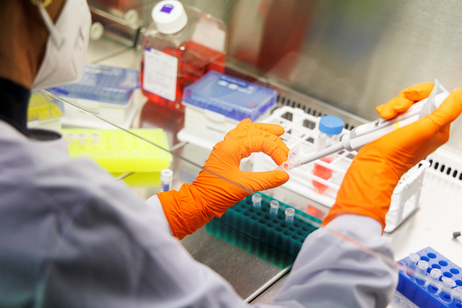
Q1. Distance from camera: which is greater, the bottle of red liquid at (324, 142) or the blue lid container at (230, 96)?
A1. blue lid container

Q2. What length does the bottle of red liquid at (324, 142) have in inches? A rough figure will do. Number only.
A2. 4

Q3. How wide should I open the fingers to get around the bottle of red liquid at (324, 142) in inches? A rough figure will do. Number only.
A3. 1

